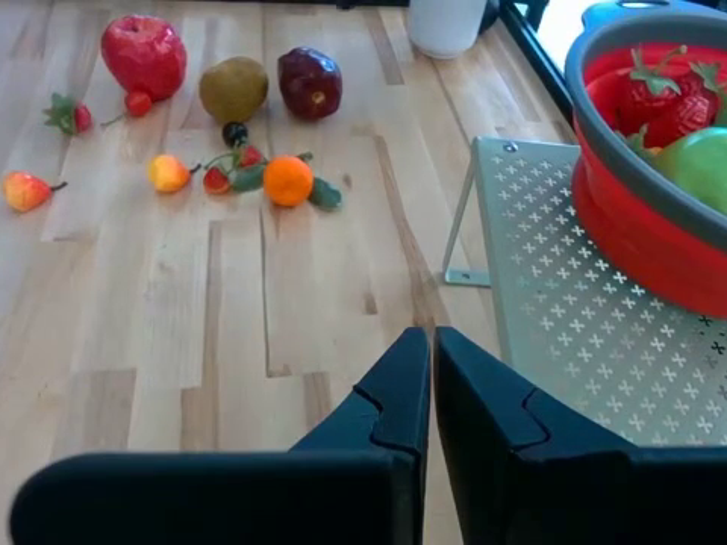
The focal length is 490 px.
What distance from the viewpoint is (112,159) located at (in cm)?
47.3

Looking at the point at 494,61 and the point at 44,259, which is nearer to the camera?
the point at 44,259

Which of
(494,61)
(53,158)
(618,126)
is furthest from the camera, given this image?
(494,61)

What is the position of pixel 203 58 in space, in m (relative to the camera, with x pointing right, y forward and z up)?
(-0.187, 0.589, 0.252)

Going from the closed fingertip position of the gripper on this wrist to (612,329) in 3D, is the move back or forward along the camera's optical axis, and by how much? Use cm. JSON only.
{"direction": "forward", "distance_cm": 12.3}

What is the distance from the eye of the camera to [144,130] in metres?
0.50

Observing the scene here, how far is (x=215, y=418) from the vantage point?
332 mm

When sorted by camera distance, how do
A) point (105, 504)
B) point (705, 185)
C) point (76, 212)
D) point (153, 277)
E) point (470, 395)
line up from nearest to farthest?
point (105, 504) → point (470, 395) → point (705, 185) → point (153, 277) → point (76, 212)

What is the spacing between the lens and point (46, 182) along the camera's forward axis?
449mm

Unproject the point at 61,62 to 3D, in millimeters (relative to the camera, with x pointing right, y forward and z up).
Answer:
(-334, 561, 232)

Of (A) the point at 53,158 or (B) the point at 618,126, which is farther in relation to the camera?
(A) the point at 53,158

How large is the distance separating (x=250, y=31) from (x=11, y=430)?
0.52 meters

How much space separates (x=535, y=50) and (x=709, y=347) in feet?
1.72

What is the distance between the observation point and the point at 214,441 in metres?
0.32

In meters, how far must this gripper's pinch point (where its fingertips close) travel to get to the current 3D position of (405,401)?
0.04

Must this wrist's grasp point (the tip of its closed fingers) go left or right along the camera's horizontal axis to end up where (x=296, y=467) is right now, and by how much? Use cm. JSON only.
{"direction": "left", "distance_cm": 2.2}

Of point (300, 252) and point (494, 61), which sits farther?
point (494, 61)

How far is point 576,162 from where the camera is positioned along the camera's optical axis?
28.0 centimetres

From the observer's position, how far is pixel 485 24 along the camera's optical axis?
0.68m

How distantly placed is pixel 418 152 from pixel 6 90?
0.43 metres

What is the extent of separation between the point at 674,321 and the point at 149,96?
0.51 meters

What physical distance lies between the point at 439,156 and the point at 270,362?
0.924ft

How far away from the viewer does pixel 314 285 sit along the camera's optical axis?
15.82 inches

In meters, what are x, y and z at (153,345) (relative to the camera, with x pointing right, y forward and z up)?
(-0.149, 0.361, -0.052)

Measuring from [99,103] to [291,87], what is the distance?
7.97 inches

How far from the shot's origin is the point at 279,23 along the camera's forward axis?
0.66m

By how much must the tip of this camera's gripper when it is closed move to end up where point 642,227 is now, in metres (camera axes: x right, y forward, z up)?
(0.106, 0.100, 0.038)
